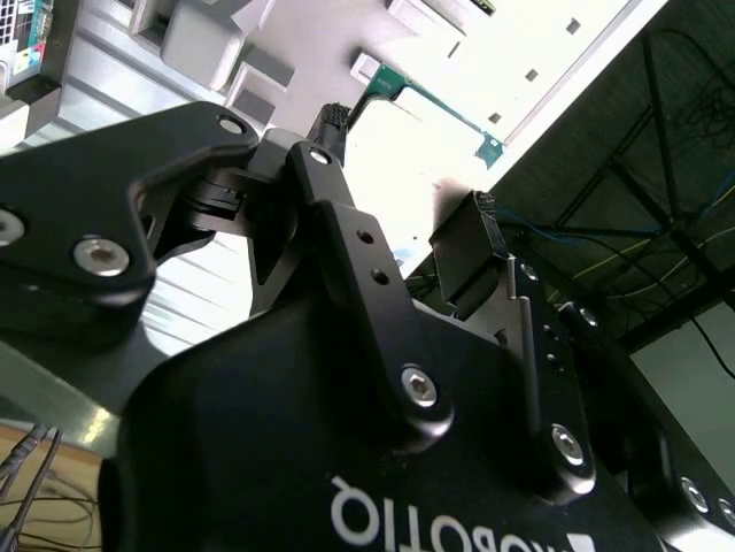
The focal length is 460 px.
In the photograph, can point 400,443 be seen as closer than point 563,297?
Yes

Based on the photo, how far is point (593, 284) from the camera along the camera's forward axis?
1.50m

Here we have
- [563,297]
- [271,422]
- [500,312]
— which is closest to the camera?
[271,422]

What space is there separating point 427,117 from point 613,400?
0.305ft

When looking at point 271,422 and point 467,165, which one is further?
point 467,165

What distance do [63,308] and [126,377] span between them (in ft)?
0.04

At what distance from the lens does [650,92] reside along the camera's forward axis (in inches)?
42.18

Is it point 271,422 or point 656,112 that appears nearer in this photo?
point 271,422

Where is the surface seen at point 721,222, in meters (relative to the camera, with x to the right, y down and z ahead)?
(1.085, -0.158, 1.367)

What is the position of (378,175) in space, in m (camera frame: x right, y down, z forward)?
(0.004, -0.032, 0.146)

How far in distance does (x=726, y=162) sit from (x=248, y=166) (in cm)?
157.8

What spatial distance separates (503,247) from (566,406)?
0.205ft

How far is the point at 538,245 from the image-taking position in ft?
4.58

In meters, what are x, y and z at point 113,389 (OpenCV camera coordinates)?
(-0.034, 0.015, 0.061)

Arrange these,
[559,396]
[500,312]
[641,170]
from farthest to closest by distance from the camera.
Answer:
[641,170] > [500,312] > [559,396]

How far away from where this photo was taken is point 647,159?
4.038 ft

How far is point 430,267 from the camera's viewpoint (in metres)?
1.49

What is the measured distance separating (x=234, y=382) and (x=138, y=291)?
18 millimetres

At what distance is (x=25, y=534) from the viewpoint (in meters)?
1.14

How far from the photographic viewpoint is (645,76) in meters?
1.10

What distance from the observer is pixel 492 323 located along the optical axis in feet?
0.38

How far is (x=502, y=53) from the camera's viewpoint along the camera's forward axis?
0.33 metres

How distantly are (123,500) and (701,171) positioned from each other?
1.60 meters
